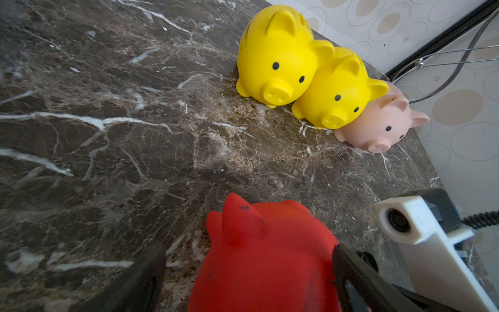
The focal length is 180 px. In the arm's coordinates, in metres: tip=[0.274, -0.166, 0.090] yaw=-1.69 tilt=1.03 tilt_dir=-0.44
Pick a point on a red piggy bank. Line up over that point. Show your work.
Red piggy bank: pixel (288, 286)
Spot straight below the gripper: (204, 254)
Error right in the picture ≈ 0.015 m
Error up in the picture ≈ -0.013 m
Picture right, in the arm's axes = (cos(yaw), sin(yaw)) = (cos(-1.69), sin(-1.69)) = (-0.119, -0.993)
Picture up, in the arm's axes = (-sin(yaw), cos(yaw)) = (0.993, -0.119)
Move = error right * picture right + error up * picture up = 0.015 * (-0.119, -0.993) + (-0.013) * (0.993, -0.119) = (-0.015, -0.013) m
Target = tip + move = (0.274, -0.166) + (-0.015, -0.013) = (0.259, -0.179) m
Distance to move = sqrt((-0.015)^2 + (-0.013)^2) = 0.01985 m
Lined up to begin with (within 0.02 m)? 0.01985 < 0.02, so yes
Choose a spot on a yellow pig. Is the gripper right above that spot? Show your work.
Yellow pig: pixel (281, 55)
Spot straight below the gripper: (204, 254)
Error right in the picture ≈ 0.039 m
Error up in the picture ≈ 0.178 m
Picture right, in the arm's axes = (cos(yaw), sin(yaw)) = (cos(-1.69), sin(-1.69)) = (-0.119, -0.993)
Picture up, in the arm's axes = (-sin(yaw), cos(yaw)) = (0.993, -0.119)
Move = error right * picture right + error up * picture up = 0.039 * (-0.119, -0.993) + 0.178 * (0.993, -0.119) = (0.172, -0.060) m
Target = tip + move = (0.274, -0.166) + (0.172, -0.060) = (0.446, -0.226) m
Distance to move = sqrt(0.172^2 + (-0.060)^2) = 0.182 m
Lined up (within 0.02 m)? 0.182 >= 0.02, so no
